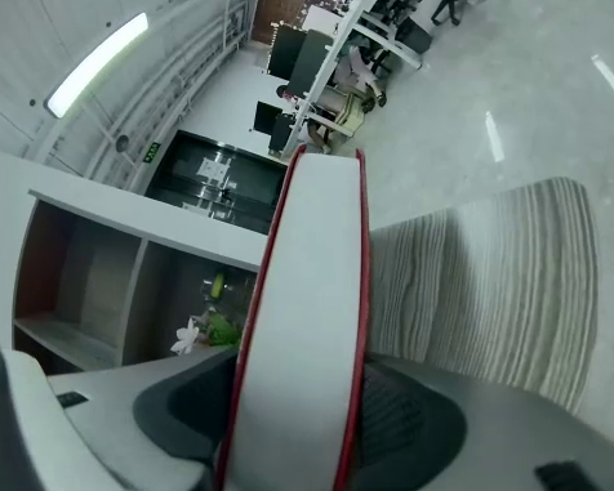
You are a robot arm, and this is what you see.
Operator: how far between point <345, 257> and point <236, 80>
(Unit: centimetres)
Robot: 514.5 cm or so.
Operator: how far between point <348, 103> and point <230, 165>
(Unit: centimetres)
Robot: 236.6 cm or so.
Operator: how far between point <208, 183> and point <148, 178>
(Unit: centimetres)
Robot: 106.4 cm or so.
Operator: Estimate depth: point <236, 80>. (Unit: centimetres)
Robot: 339.3 cm or so.
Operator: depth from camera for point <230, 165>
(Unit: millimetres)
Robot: Roughly 3437 mm from the viewpoint.
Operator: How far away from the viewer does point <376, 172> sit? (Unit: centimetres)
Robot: 181.7 cm from the camera.
